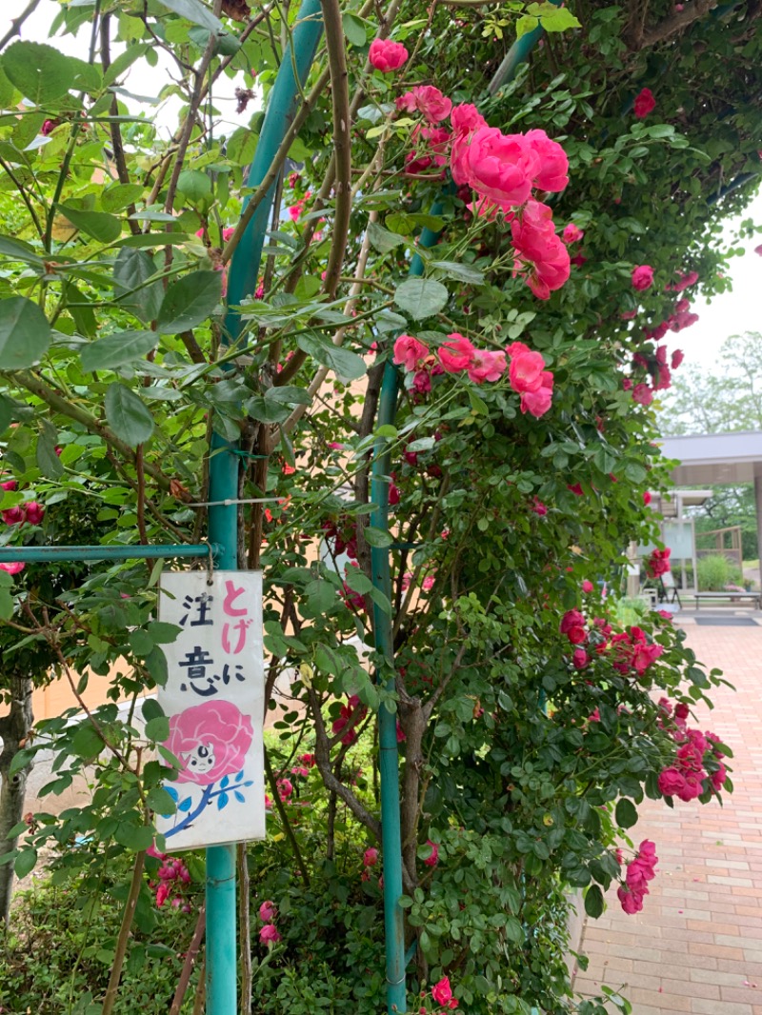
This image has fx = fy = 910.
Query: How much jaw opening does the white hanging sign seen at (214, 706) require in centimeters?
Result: Just about 10.8 cm.
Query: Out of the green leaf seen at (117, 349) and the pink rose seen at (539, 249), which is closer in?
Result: The green leaf is the nearer one.
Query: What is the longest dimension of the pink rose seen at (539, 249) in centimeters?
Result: It's about 10.3 cm long.
